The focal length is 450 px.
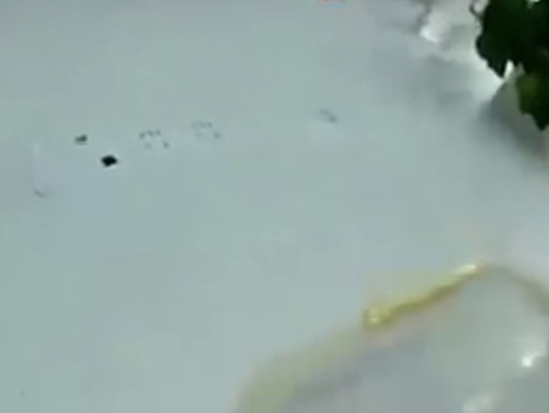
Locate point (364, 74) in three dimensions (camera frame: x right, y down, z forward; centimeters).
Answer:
(10.1, -16.2, 51.9)

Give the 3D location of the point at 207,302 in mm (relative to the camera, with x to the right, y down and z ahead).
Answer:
(-36, 48, 227)

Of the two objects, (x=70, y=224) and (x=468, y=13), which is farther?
(x=468, y=13)

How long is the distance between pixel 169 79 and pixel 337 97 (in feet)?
0.55

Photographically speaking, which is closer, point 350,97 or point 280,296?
point 280,296

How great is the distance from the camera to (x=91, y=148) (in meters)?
0.29

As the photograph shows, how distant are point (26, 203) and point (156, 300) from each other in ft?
0.36

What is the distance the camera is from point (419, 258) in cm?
29.8

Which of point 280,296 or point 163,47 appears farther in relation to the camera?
point 163,47

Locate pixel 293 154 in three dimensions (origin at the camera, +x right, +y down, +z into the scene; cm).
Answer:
(1.4, -4.0, 34.5)

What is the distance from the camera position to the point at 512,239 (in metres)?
0.35

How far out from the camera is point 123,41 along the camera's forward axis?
0.43 m

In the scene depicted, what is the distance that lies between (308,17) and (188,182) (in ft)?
1.48

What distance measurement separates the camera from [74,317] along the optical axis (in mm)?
200

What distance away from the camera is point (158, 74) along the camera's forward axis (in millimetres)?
390

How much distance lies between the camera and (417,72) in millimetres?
596

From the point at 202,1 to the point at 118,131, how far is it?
0.36 metres

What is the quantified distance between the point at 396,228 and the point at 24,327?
24.9cm

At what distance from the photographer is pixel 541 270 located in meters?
0.34

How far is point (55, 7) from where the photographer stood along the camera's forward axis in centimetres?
47.8

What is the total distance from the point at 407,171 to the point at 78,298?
28.2cm

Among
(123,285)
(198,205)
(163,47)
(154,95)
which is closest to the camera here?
(123,285)

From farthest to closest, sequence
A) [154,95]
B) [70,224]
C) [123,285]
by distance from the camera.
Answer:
[154,95], [70,224], [123,285]
